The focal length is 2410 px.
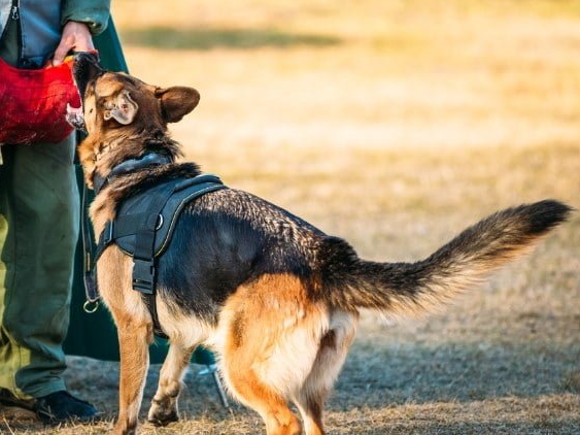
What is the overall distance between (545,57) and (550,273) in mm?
18452

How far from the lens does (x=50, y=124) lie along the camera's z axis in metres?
9.61

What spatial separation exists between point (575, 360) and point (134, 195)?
377 cm

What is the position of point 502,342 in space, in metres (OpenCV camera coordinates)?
(1.14, 0.67, 13.03)

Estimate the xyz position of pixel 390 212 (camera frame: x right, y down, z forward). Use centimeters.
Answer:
(79, -4, 1883)

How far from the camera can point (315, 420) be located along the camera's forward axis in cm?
897

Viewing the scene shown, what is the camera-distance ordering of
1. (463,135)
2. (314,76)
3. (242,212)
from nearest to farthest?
(242,212), (463,135), (314,76)

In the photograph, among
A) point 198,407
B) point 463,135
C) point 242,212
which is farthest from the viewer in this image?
point 463,135

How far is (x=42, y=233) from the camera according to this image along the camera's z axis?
1016cm

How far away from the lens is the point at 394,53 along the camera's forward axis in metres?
34.8

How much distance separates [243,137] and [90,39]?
15184 mm

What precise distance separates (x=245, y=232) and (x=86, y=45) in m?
1.47

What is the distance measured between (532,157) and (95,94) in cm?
1376

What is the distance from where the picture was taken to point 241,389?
337 inches

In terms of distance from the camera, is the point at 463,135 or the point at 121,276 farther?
the point at 463,135

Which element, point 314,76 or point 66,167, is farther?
point 314,76

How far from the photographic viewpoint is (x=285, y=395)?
8531 millimetres

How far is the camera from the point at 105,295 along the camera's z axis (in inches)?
370

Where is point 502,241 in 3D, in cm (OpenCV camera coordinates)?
(72, 8, 824)

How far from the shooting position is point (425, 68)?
33.0 m

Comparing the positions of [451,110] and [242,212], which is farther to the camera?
[451,110]

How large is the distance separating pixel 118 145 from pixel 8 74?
0.57 m

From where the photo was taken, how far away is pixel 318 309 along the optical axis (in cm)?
844
